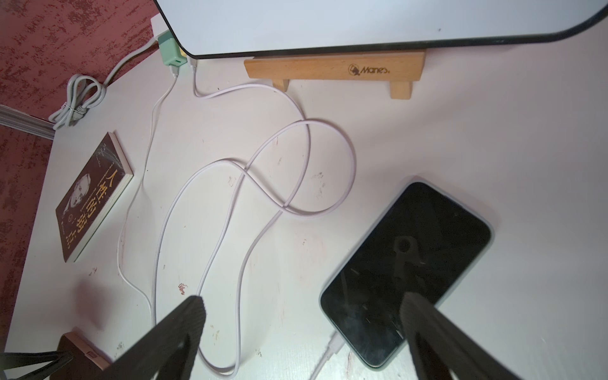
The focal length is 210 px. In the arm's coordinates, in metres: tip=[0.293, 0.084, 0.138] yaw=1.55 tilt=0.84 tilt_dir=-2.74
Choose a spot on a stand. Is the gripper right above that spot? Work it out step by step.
Stand: at (333, 67)
Spot straight below the gripper: (355, 280)
Gap right in the picture: about 0.001 m
Gap up in the picture: about 0.185 m
Picture right, in the arm's axes = (cos(yaw), sin(yaw)) = (cos(1.55), sin(1.55)) = (0.021, 1.000)
Picture up, in the arm's axes = (-sin(yaw), cos(yaw)) = (-1.000, 0.021)
Move = gap right * picture right + gap up * picture up = 0.001 * (0.021, 1.000) + 0.185 * (-1.000, 0.021) = (-0.185, 0.005) m
New position = tip + move = (0.293, 0.084) + (-0.185, 0.005) = (0.108, 0.089) m
Distance to move = sqrt((-0.185)^2 + 0.005^2) = 0.185 m
Lined up (within 0.02 m)? 0.185 >= 0.02, so no
